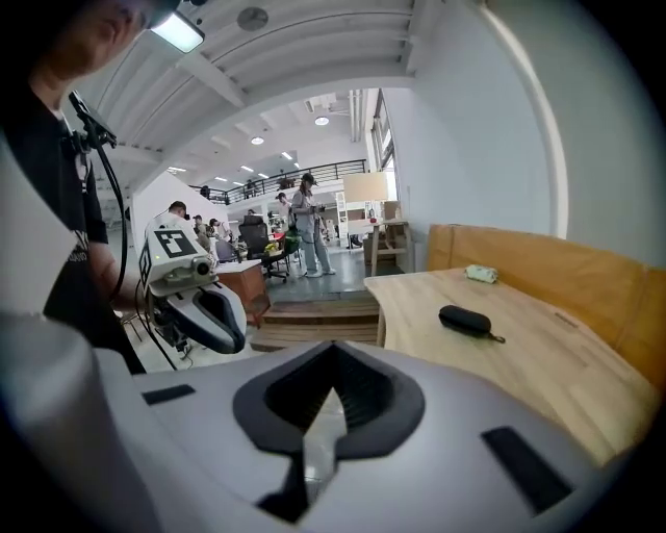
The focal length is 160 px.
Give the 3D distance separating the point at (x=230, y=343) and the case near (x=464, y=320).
1.8 ft.
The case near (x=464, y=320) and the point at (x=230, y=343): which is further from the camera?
The case near (x=464, y=320).
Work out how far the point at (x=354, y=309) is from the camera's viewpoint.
5.2 ft.
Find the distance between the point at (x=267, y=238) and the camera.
8.5 ft.
